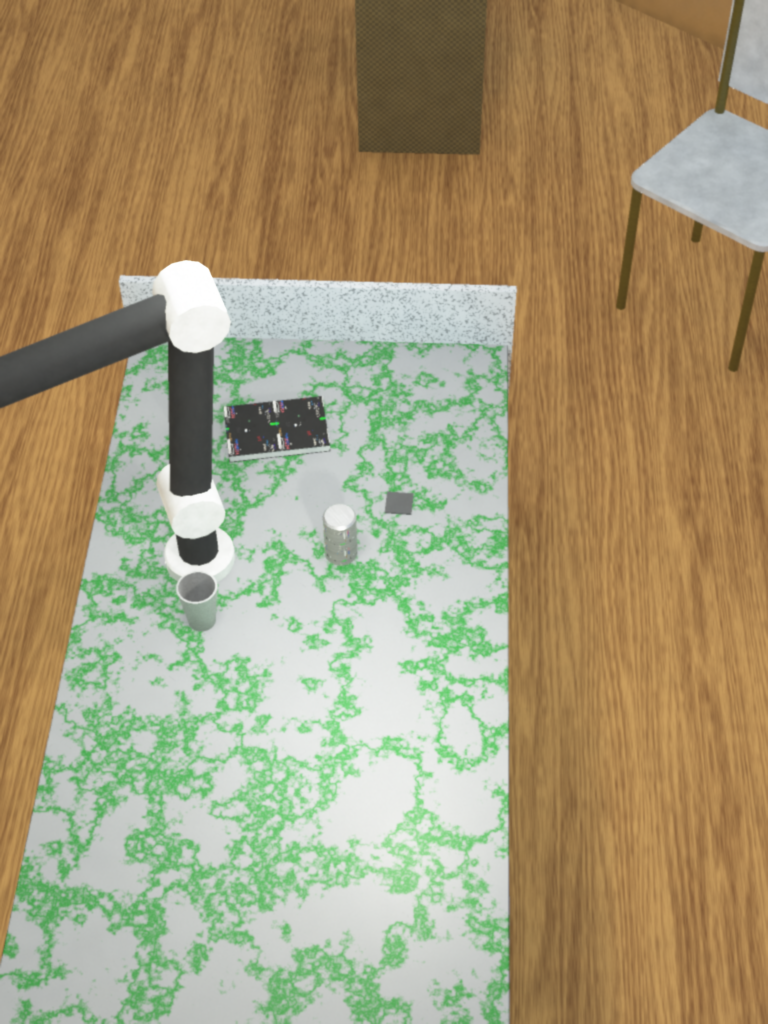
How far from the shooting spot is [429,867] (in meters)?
2.772

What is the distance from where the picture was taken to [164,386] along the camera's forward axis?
351.9cm

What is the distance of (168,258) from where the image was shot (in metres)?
4.701

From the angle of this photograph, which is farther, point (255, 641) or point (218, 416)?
point (218, 416)

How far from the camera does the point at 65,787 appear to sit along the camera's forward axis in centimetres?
287.9

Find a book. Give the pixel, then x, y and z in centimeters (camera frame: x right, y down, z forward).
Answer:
(276, 429), at (-23.0, -17.7, 340.8)

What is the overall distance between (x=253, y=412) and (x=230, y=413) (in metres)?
0.050

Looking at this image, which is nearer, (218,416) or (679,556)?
(218,416)

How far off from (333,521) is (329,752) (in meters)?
0.464

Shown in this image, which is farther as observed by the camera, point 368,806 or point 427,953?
point 368,806

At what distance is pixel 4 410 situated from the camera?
431.4 centimetres

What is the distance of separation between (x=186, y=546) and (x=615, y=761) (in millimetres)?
1147

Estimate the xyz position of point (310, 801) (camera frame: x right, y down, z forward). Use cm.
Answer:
(-13.2, 51.9, 285.7)

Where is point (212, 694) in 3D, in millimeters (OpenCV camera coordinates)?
(-323, 344, 3003)

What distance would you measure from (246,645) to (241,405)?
62.0cm

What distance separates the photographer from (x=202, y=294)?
264.3 cm

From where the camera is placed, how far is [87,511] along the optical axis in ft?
13.402

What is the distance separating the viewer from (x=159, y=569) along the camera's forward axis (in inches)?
125.74

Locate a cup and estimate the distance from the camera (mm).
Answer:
(198, 599), 3105 mm
